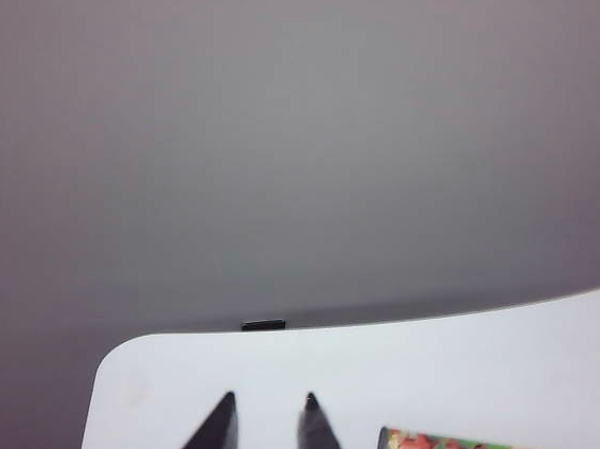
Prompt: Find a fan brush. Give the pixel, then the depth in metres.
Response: This photo doesn't show any fan brush.

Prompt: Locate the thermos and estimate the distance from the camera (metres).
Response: I can't tell, because I don't see any thermos.

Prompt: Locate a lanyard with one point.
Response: I'd need a view that shows the lanyard, and this one doesn't.

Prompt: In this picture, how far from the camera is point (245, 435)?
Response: 0.413 m

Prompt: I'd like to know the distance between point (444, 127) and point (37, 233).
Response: 0.676 m

